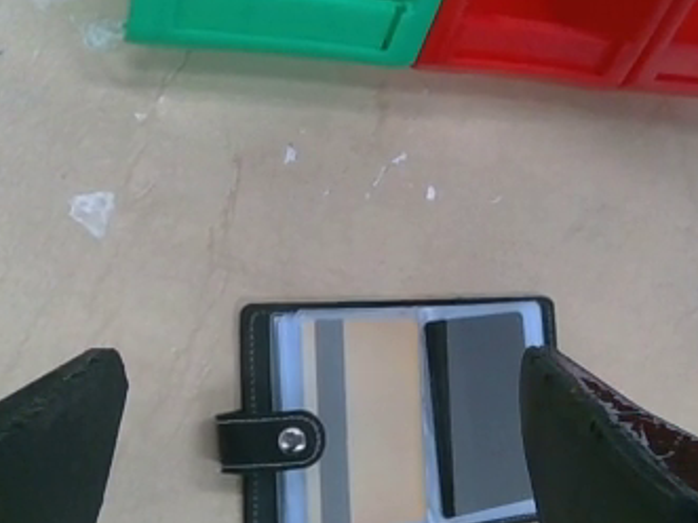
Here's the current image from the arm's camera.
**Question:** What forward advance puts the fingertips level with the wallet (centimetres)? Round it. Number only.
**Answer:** 8

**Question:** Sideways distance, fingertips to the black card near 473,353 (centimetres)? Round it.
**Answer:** right by 6

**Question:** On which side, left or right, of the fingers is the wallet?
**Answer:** right

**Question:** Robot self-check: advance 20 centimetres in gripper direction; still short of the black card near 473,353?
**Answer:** no

